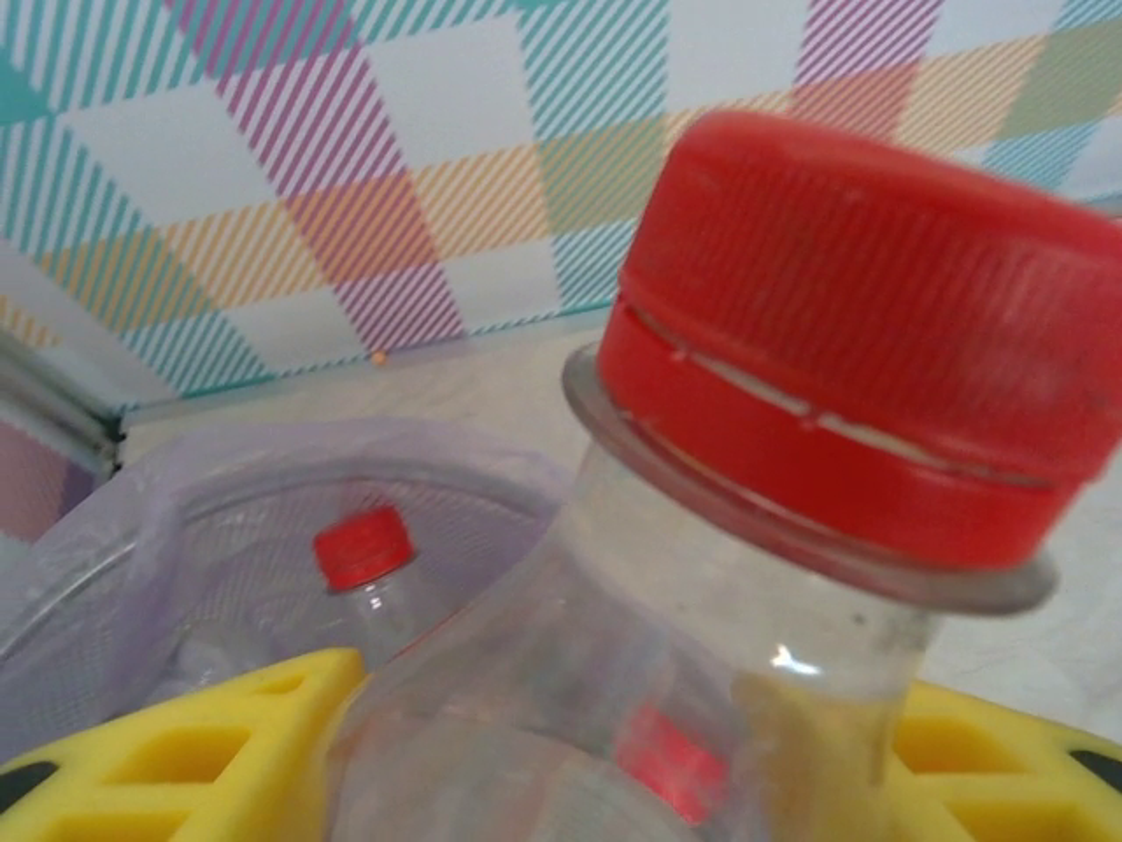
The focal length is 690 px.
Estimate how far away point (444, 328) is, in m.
0.600
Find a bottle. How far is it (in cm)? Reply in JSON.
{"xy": [395, 604], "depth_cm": 22.0}
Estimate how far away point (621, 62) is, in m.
0.418
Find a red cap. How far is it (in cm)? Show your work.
Pixel: (363, 548)
Edge pixels: (320, 569), (404, 528)
Apparent size = √((404 - 320)² + (569 - 528)²) = 93 px
Actual size ≈ 2.9 cm
Distance = focal length · actual size / apparent size = 690 · 2.9 / 93 = 21.5 cm
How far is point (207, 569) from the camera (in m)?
0.245
